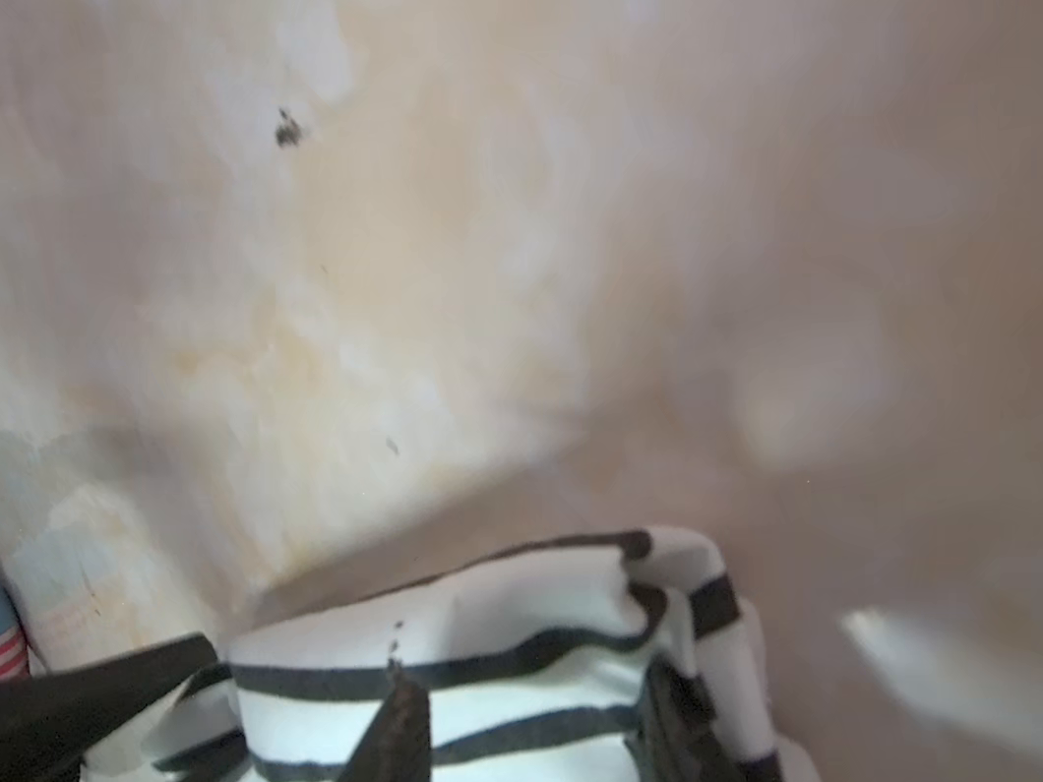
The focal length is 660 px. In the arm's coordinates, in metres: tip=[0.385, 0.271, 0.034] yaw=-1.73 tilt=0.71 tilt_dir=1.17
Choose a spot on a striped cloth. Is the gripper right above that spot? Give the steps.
Striped cloth: at (529, 640)
Going straight down, the gripper lands at: (552, 683)
Gap right in the picture ≈ -0.004 m
Gap up in the picture ≈ 0.005 m
Picture right, in the arm's axes = (cos(yaw), sin(yaw)) = (cos(-1.73), sin(-1.73)) = (-0.159, -0.987)
Picture up, in the arm's axes = (-sin(yaw), cos(yaw)) = (0.987, -0.159)
Move = gap right * picture right + gap up * picture up = -0.004 * (-0.159, -0.987) + 0.005 * (0.987, -0.159) = (0.006, 0.003) m
Target = tip + move = (0.385, 0.271) + (0.006, 0.003) = (0.391, 0.274) m
Distance to move = sqrt(0.006^2 + 0.003^2) = 0.007 m
Lined up (within 0.02 m)? 0.007 < 0.02, so yes
